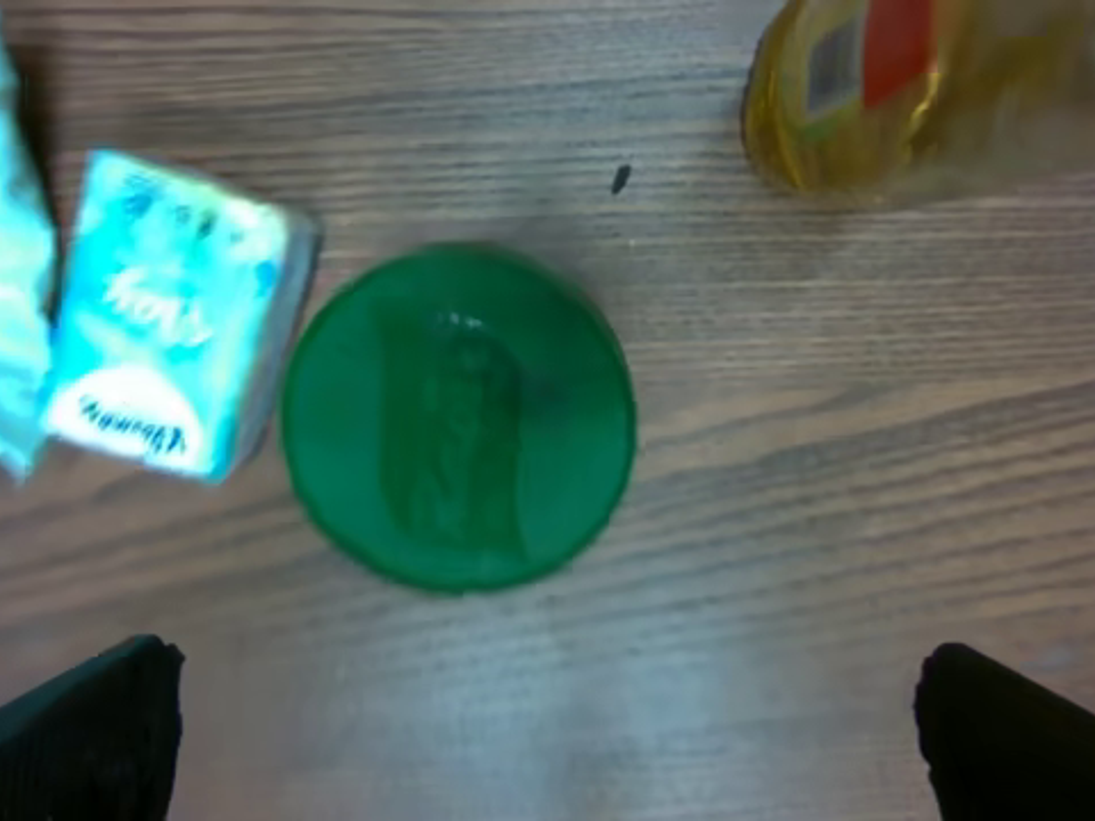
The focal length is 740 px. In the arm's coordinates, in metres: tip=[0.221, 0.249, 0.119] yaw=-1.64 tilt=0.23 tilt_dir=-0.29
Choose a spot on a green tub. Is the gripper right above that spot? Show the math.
Green tub: pixel (459, 420)
Spot straight below the gripper: (554, 543)
Error right in the picture ≈ -0.017 m
Error up in the picture ≈ 0.024 m
Picture right, in the arm's axes = (cos(yaw), sin(yaw)) = (cos(-1.64), sin(-1.64)) = (-0.069, -0.998)
Picture up, in the arm's axes = (-sin(yaw), cos(yaw)) = (0.998, -0.069)
Move = error right × picture right + error up × picture up = -0.017 × (-0.069, -0.998) + 0.024 × (0.998, -0.069) = (0.025, 0.015) m
Target = tip + move = (0.221, 0.249) + (0.025, 0.015) = (0.246, 0.264) m
Length of the move = √(0.025² + 0.015²) = 0.029 m
Lined up (within 0.02 m)? 0.029 ≥ 0.02, so no
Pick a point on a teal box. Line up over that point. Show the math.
Teal box: pixel (163, 313)
Spot straight below the gripper: (554, 543)
Error right in the picture ≈ -0.096 m
Error up in the picture ≈ 0.038 m
Picture right, in the arm's axes = (cos(yaw), sin(yaw)) = (cos(-1.64), sin(-1.64)) = (-0.069, -0.998)
Picture up, in the arm's axes = (-sin(yaw), cos(yaw)) = (0.998, -0.069)
Move = error right × picture right + error up × picture up = -0.096 × (-0.069, -0.998) + 0.038 × (0.998, -0.069) = (0.045, 0.093) m
Target = tip + move = (0.221, 0.249) + (0.045, 0.093) = (0.266, 0.342) m
Length of the move = √(0.045² + 0.093²) = 0.103 m
Lined up before moving (within 0.02 m)? 0.103 ≥ 0.02, so no
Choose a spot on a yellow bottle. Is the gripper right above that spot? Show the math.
Yellow bottle: pixel (845, 92)
Spot straight below the gripper: (554, 543)
Error right in the picture ≈ 0.055 m
Error up in the picture ≈ 0.083 m
Picture right, in the arm's axes = (cos(yaw), sin(yaw)) = (cos(-1.64), sin(-1.64)) = (-0.069, -0.998)
Picture up, in the arm's axes = (-sin(yaw), cos(yaw)) = (0.998, -0.069)
Move = error right × picture right + error up × picture up = 0.055 × (-0.069, -0.998) + 0.083 × (0.998, -0.069) = (0.079, -0.061) m
Target = tip + move = (0.221, 0.249) + (0.079, -0.061) = (0.300, 0.188) m
Length of the move = √(0.079² + (-0.061)²) = 0.100 m
Lined up (within 0.02 m)? 0.100 ≥ 0.02, so no
